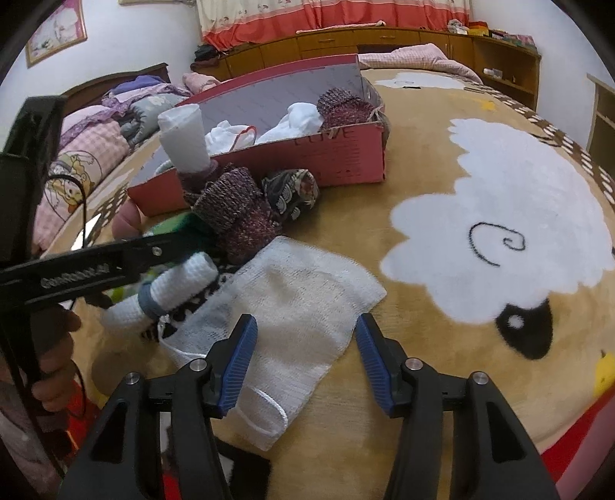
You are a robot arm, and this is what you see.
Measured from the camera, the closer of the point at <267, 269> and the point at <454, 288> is the point at <454, 288>.
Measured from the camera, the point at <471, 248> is 12.7 cm away.
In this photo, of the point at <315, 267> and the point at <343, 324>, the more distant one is the point at <315, 267>.
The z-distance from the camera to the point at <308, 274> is 13.6 cm.
